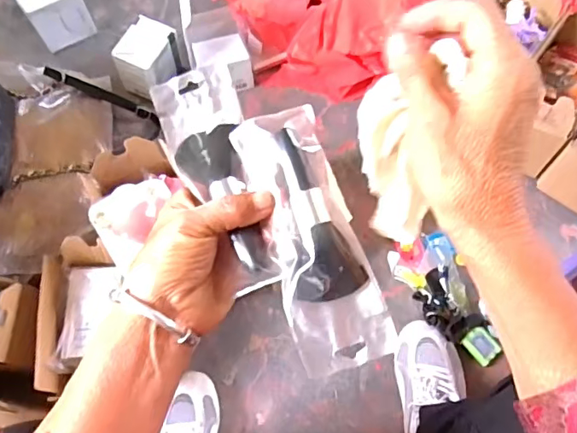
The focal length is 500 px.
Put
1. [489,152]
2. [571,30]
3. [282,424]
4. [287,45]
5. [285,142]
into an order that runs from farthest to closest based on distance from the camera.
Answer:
[287,45], [571,30], [282,424], [285,142], [489,152]

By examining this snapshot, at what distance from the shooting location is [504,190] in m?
0.236

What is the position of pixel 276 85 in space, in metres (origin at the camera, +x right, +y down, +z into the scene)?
(-0.021, -0.246, 0.964)

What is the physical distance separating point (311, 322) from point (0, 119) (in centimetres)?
70.2

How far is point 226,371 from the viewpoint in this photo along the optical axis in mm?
744

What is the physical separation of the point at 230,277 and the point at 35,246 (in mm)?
532

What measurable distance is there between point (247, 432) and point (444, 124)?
0.609 meters

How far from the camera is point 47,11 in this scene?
987 mm

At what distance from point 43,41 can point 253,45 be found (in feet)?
1.349

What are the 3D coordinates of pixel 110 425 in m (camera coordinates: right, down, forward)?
(-0.096, 0.113, 0.270)

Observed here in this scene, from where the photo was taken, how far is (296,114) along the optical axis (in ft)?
1.047

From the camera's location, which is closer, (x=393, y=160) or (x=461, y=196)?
(x=461, y=196)

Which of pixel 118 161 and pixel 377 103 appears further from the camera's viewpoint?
pixel 118 161

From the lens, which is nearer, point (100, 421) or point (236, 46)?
point (100, 421)

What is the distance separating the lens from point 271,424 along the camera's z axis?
717mm

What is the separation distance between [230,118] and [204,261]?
0.107 meters

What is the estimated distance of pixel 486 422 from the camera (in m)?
0.371

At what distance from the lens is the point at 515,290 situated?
0.797ft

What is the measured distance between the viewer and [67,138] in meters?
0.857

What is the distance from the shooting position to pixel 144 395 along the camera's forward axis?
11.10 inches

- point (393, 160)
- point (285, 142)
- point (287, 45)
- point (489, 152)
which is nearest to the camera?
point (489, 152)

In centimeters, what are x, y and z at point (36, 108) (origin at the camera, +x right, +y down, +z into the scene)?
(-42.4, -18.0, 87.8)

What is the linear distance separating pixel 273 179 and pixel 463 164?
0.393 ft
